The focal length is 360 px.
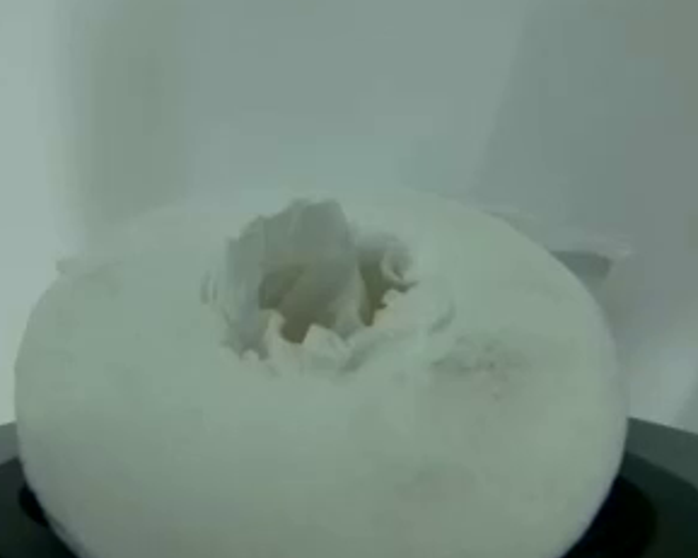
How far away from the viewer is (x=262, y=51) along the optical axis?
0.385 feet

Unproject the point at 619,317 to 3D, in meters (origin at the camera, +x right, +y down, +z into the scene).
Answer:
(0.112, 0.020, 0.137)

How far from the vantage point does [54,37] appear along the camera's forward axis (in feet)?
0.40

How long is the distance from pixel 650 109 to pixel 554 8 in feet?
0.17

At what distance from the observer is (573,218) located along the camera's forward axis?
125mm

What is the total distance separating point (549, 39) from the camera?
0.330 ft

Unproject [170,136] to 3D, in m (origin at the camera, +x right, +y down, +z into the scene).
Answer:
(-0.076, -0.059, 0.135)

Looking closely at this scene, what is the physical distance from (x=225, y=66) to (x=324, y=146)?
0.05m

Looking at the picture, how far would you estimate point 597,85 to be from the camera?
0.10 meters

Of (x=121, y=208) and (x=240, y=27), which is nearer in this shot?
(x=240, y=27)

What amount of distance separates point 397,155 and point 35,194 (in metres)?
0.20

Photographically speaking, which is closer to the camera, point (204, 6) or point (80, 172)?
point (204, 6)

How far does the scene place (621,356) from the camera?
0.14 m

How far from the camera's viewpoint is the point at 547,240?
0.13m

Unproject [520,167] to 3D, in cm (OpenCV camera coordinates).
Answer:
(6.2, -3.8, 12.1)

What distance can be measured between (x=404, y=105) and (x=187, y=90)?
3.47 inches

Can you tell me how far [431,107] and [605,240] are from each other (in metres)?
0.08

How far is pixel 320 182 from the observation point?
0.441 ft

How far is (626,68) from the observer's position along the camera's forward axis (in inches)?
3.89

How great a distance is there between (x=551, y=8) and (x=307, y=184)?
11.0 centimetres
